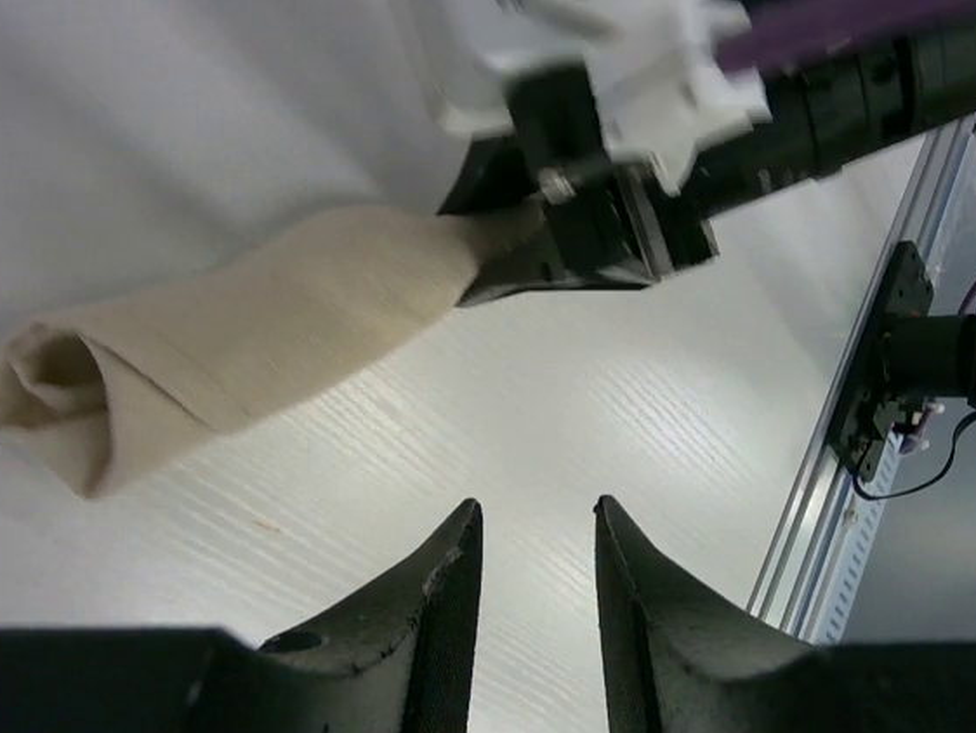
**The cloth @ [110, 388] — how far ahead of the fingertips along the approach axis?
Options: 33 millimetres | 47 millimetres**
47 millimetres

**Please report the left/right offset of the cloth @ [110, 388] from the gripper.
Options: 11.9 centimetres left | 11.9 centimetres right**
11.9 centimetres left

